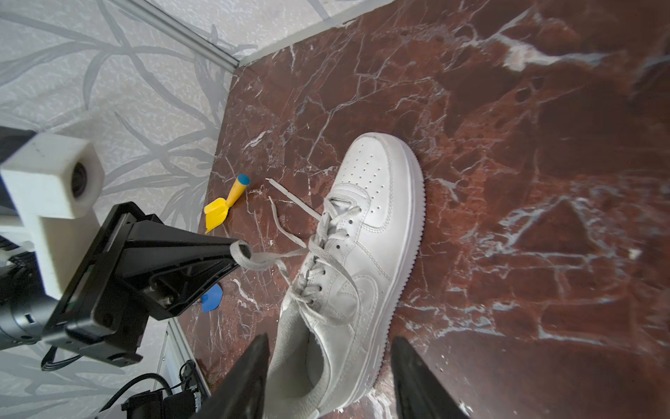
I'd like the distance from the camera to the white sneaker. -> It's 8.3 in away.
What left-right shift would put the TCP in line with the white sneaker? -> My estimate is 0.7 in to the right.
